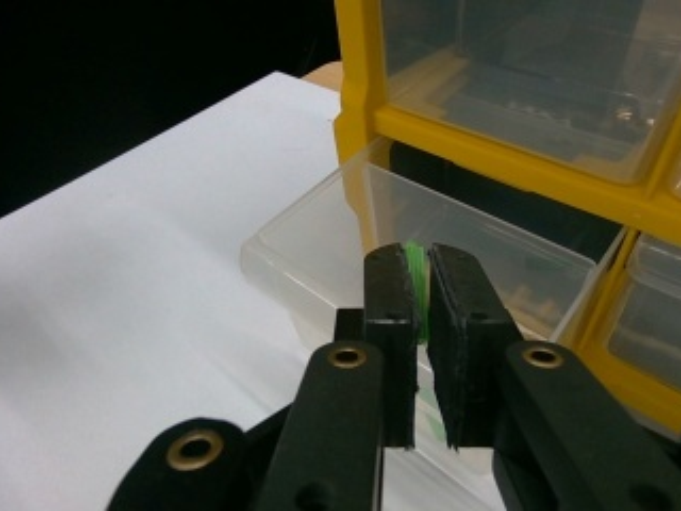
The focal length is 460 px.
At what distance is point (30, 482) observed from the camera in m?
0.244

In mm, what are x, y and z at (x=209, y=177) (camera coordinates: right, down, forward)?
(-111, -67, 406)

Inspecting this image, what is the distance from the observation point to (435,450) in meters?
0.218

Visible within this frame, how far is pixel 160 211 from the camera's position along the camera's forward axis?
38.3 cm

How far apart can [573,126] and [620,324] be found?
0.099m

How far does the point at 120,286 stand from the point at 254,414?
0.148 meters

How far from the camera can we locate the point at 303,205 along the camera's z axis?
20.0 centimetres

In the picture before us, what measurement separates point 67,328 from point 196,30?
1.017 metres

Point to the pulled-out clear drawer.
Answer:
(330,228)

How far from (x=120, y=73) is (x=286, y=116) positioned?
78.0 cm

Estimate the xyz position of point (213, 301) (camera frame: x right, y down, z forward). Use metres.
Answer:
(-0.082, 0.030, 0.309)

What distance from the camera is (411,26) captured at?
0.591 ft

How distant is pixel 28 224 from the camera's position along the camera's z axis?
39.5 cm

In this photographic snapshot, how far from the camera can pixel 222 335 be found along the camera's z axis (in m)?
0.289

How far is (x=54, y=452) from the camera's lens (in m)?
0.253

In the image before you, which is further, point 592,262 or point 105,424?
point 105,424

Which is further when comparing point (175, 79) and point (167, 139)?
point (175, 79)
